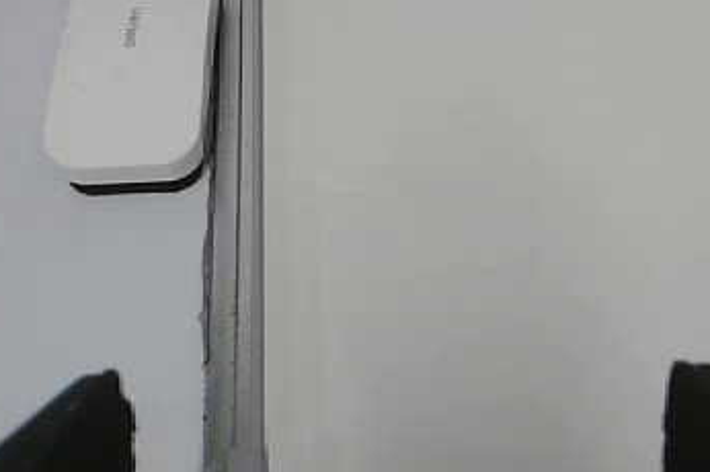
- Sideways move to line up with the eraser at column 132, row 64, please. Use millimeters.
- Maybe 99 mm to the left.
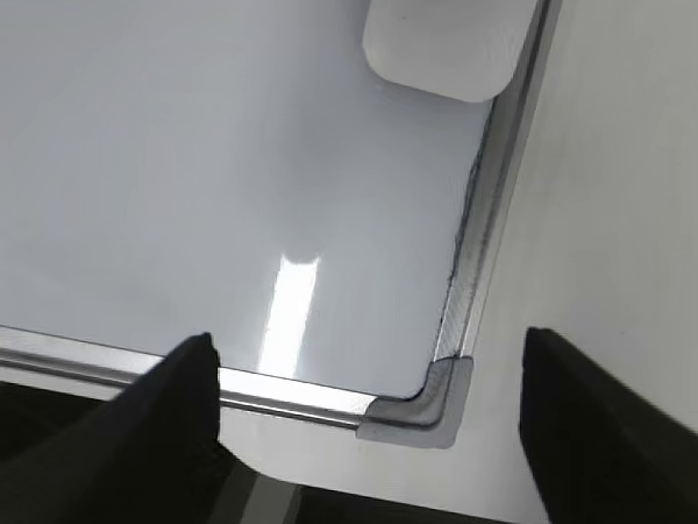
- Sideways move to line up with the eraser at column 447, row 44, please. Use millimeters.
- Maybe 35 mm to the right.
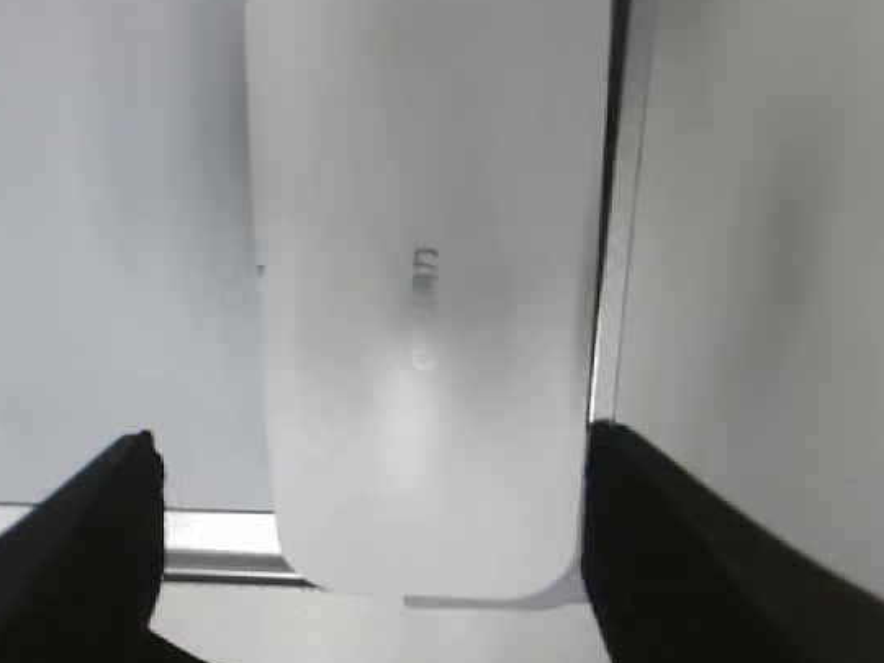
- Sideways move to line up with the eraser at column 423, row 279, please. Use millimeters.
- Maybe 12 mm to the right.
